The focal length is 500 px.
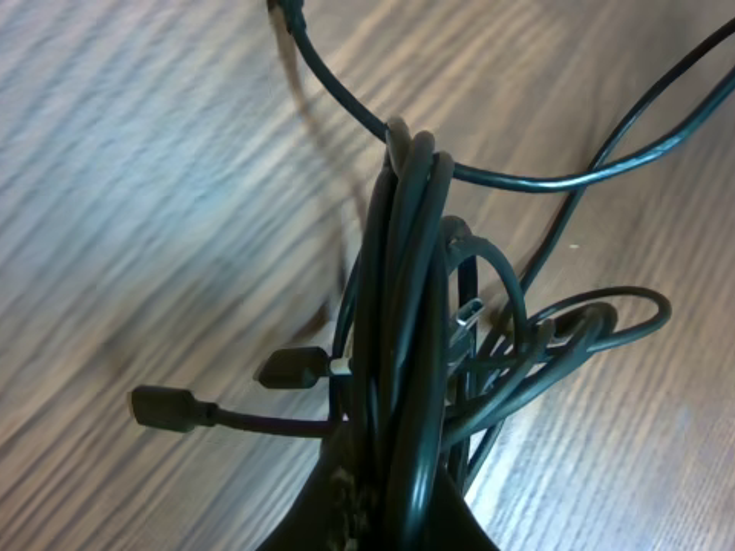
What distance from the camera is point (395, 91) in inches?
8.22

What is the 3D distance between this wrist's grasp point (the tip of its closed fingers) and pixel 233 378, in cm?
10.6

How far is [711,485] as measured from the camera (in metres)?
0.27

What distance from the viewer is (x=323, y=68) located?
0.20 metres

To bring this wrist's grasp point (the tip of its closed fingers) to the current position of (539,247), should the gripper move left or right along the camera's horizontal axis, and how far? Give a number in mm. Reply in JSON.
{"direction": "right", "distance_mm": 78}

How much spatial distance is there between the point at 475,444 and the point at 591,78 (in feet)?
0.62

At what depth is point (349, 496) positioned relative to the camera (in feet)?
0.23

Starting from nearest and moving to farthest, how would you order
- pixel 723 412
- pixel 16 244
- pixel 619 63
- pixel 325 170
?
1. pixel 16 244
2. pixel 325 170
3. pixel 619 63
4. pixel 723 412

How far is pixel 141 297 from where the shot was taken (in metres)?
0.18

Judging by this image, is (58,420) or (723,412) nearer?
(58,420)

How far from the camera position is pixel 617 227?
0.25 metres

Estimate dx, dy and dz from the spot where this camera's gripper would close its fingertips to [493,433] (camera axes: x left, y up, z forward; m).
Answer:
(-0.054, -0.038, 0.127)

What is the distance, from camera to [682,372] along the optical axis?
264 millimetres

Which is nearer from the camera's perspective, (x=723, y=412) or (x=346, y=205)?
(x=346, y=205)

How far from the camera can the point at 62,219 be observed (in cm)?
16.9

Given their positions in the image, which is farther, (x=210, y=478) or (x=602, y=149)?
(x=602, y=149)

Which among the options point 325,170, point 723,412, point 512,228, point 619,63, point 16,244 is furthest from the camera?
point 723,412

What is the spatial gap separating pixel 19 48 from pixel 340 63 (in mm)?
109

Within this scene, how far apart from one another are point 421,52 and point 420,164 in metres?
0.15

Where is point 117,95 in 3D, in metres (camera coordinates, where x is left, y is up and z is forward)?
(0.086, 0.062, 0.175)

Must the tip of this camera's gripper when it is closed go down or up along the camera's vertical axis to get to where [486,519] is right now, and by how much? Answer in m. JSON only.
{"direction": "down", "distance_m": 0.077}

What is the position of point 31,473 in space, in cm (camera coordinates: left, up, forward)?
(10.9, -6.5, 16.6)

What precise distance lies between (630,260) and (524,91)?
0.10m

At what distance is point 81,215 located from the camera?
171 mm

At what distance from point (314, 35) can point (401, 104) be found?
1.72 inches

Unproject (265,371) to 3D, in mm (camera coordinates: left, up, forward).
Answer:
(37, -35, 186)

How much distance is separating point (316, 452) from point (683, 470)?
0.21 metres
